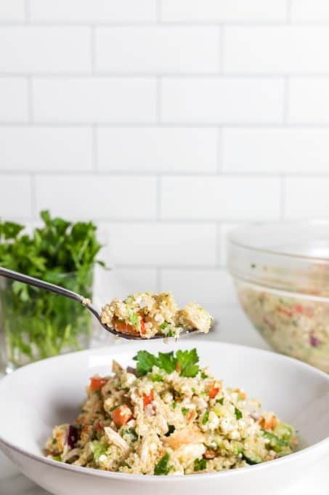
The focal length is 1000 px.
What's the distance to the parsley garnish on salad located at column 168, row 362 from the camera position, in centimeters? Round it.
Maybe 65 centimeters.

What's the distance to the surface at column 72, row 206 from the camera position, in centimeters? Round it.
Maybe 95 centimeters.

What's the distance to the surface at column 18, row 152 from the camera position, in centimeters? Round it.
Maybe 94 centimeters.

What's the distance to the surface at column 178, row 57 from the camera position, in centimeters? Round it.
Maybe 91 centimeters.

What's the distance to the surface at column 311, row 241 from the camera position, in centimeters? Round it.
Maybe 84 centimeters.

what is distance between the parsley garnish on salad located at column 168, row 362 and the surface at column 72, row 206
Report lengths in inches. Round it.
My estimate is 13 inches.

